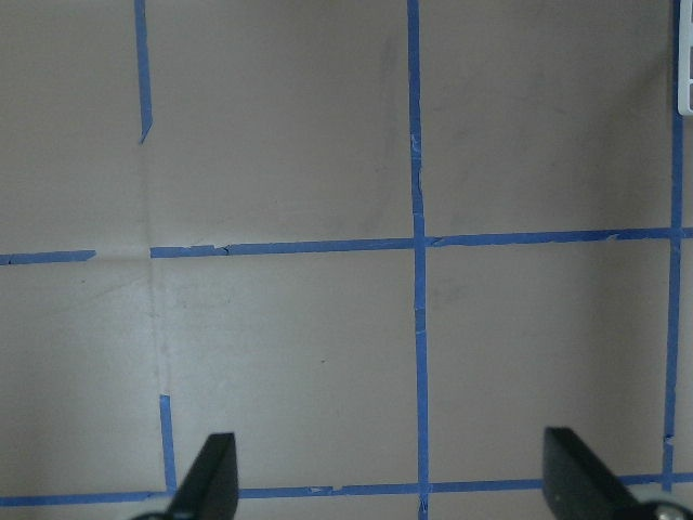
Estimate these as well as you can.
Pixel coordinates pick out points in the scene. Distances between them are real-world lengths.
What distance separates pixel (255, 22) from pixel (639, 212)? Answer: 38.8 cm
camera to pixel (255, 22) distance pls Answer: 44.6 cm
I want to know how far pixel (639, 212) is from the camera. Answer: 46.2 cm
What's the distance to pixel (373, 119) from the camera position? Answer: 45.4 cm
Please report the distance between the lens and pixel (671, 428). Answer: 48.3 cm
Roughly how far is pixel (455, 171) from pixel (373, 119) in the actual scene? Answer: 8.8 cm
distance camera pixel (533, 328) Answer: 47.4 cm
